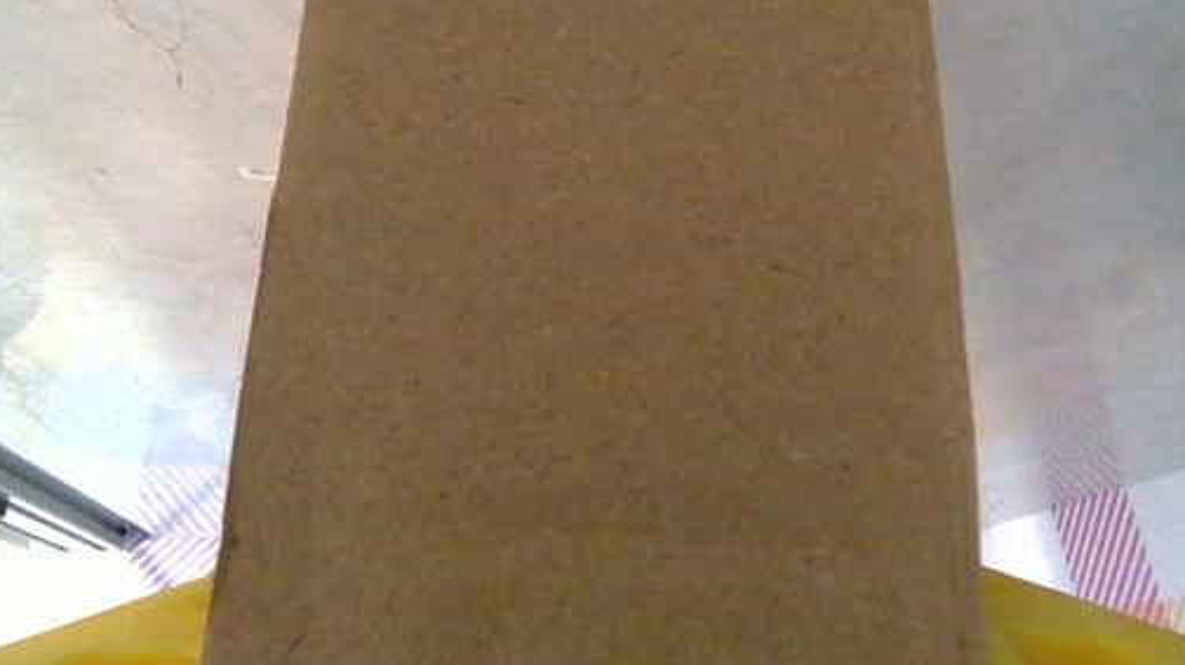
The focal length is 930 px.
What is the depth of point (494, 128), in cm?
7.0
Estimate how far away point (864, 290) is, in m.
0.066
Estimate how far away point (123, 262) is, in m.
0.265
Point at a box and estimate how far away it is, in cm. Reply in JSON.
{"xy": [603, 520], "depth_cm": 6.1}
